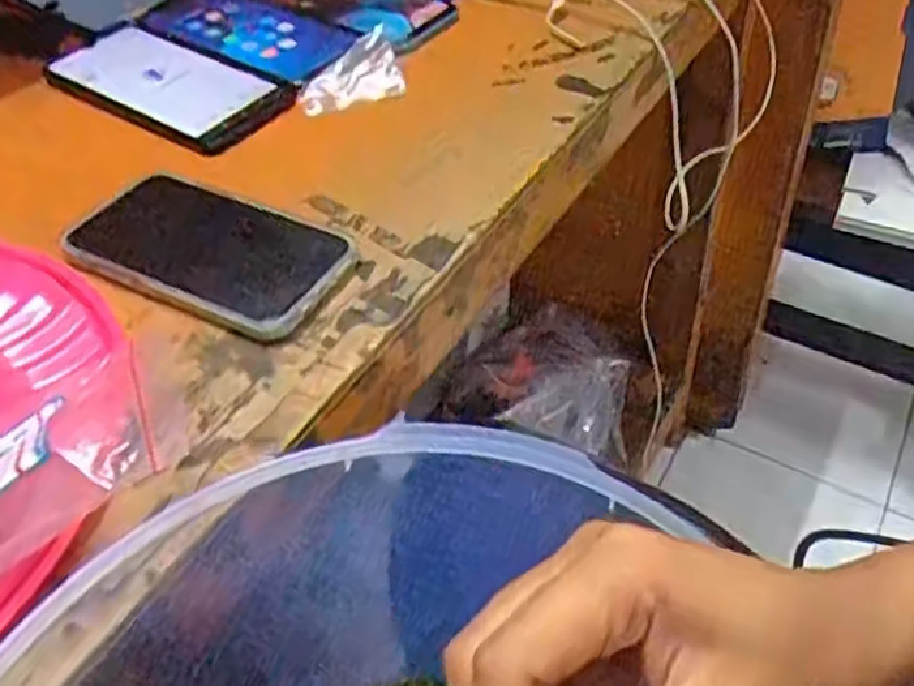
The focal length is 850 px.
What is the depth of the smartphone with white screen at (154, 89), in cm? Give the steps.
Edge pixels: (46, 67), (292, 97)
Actual span ≈ 16.6 cm
Apparent span = sqrt((292 - 46)^2 + (97 - 67)^2) = 248 px
Distance from the camera = focal length * actual span / apparent span = 850 * 16.6 / 248 = 56.9 cm
